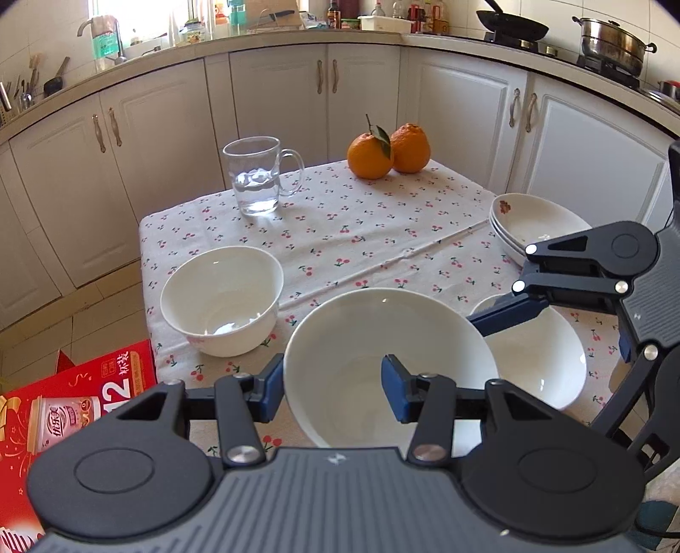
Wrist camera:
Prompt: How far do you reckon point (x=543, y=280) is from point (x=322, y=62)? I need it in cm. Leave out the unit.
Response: 120

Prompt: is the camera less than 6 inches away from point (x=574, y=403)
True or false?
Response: False

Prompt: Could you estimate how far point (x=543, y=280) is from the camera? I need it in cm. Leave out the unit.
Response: 14

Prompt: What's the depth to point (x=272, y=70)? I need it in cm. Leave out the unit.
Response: 92

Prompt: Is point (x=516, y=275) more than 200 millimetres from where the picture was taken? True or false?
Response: True

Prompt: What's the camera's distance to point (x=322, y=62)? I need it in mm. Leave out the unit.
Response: 984

